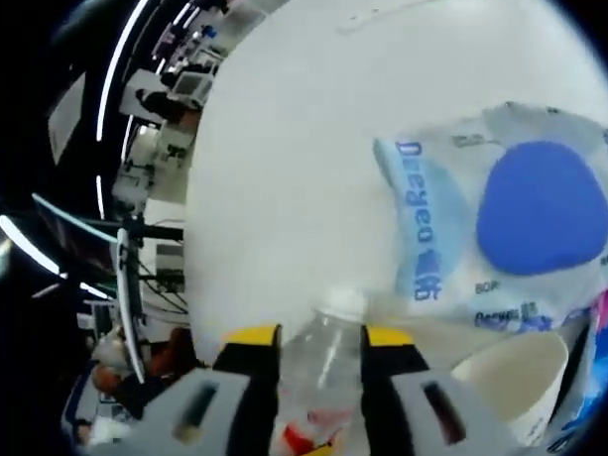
- the white cap at pixel (337,300) depth (from camera) (millimeters): 144
- measured distance the surface at (394,301) to the surface at (285,76) (millimeters): 308
- farther object (the surface at (285,76) | the surface at (167,197)): surface at (167,197)
- the surface at (375,370) to the white cap at pixel (337,300) straight line (millimeters): 74
- camera depth of the surface at (375,370) (millimeters): 70
- the surface at (366,191) distance from lens (millimeters): 141
- estimated depth of the surface at (240,105) (millimeters): 324
- Euclidean distance the surface at (240,105) to the surface at (167,197) (millimeters): 5088
